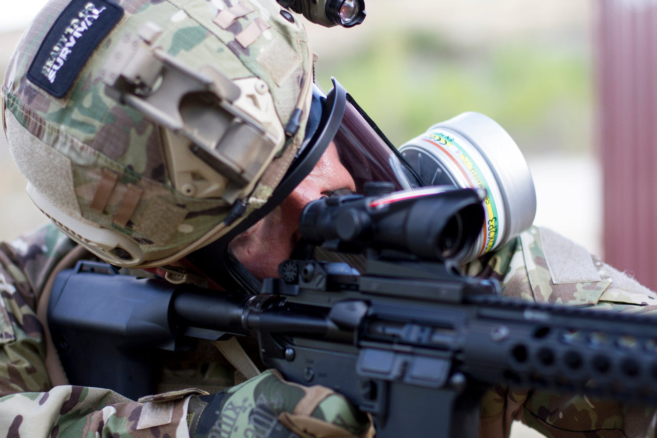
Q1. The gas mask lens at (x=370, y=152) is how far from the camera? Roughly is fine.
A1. approx. 74 centimeters

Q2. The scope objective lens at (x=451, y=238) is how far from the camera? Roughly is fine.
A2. approx. 62 centimeters

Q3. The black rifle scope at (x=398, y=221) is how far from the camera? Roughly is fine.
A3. approx. 59 centimeters

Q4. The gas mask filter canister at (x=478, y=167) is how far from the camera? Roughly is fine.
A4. approx. 73 centimeters

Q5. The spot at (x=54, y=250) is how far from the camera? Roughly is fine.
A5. approx. 86 centimeters

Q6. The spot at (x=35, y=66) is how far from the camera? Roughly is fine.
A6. approx. 67 centimeters

